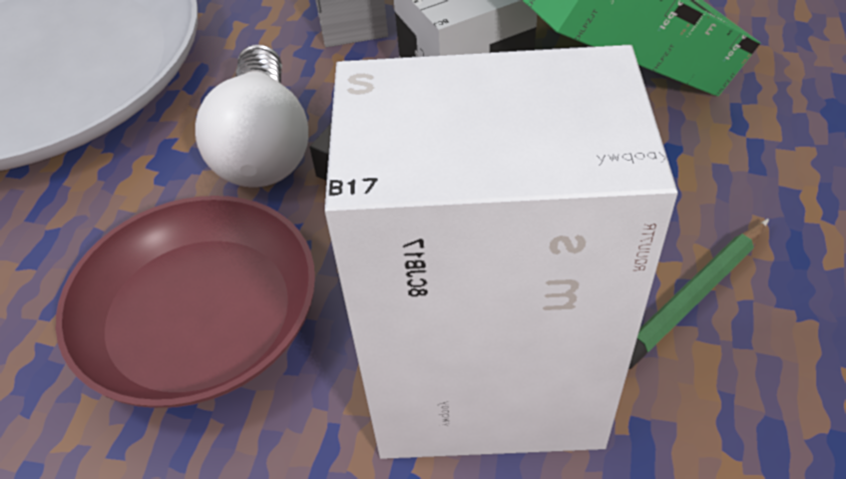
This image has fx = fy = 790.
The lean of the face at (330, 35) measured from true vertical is 0°.
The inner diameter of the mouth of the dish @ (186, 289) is 0.11 metres.
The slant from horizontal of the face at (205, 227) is 45°.
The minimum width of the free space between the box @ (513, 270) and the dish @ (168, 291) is 0.03 metres.
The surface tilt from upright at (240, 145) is 29°.
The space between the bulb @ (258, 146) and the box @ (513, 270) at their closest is 0.10 metres.
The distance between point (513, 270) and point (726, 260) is 0.18 metres.
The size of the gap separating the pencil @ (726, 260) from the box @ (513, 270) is 0.01 metres.
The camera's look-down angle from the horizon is 50°.
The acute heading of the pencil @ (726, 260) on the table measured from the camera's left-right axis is 43°.
